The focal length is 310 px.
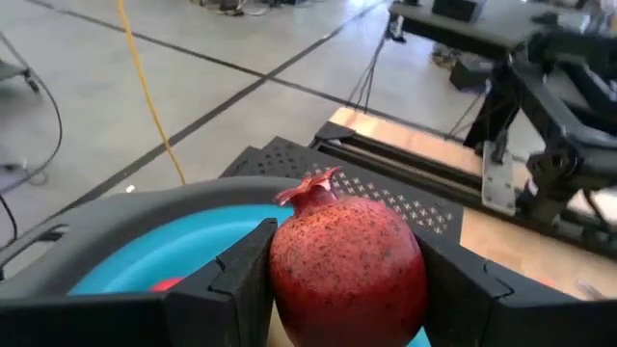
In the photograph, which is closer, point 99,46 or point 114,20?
point 99,46

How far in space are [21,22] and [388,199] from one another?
4243mm

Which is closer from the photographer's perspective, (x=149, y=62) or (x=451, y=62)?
(x=149, y=62)

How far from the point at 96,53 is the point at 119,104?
3.163 ft

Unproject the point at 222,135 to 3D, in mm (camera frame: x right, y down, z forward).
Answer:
(-572, -266, 2008)

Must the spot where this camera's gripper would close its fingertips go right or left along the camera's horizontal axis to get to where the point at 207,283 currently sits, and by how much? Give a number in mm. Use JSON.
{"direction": "left", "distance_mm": 31}

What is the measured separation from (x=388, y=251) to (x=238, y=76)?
278.1 centimetres

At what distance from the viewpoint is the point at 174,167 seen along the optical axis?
176.1 cm

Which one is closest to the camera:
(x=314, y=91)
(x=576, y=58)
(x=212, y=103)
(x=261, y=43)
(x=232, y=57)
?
(x=576, y=58)

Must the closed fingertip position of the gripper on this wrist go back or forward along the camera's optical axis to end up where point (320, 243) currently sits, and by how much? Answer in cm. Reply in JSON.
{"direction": "back", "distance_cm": 3.2}

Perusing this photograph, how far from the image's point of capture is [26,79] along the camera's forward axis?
2.155 metres

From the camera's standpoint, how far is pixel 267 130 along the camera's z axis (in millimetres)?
2103

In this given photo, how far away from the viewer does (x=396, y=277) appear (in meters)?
0.075

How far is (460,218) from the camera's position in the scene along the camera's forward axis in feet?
0.973

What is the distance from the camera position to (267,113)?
88.99 inches

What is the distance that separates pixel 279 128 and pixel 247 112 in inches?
11.90

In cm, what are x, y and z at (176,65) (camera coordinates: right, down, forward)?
(-116.9, -97.3, 270.3)

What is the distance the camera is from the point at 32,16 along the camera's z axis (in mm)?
3142

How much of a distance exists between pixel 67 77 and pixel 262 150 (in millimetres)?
2818

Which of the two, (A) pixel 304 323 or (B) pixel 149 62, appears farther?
(B) pixel 149 62

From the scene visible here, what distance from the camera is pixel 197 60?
2.806 m

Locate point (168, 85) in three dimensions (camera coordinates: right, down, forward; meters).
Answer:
(-1.120, -0.717, 2.434)

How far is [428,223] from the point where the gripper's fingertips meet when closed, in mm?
206

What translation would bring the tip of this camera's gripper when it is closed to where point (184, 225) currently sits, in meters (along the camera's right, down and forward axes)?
(-0.083, 0.009, 0.069)

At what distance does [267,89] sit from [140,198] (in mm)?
2486

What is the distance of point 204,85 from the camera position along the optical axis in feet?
8.114

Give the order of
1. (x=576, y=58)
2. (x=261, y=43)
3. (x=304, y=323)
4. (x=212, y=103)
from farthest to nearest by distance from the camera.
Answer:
(x=261, y=43) > (x=212, y=103) > (x=576, y=58) > (x=304, y=323)
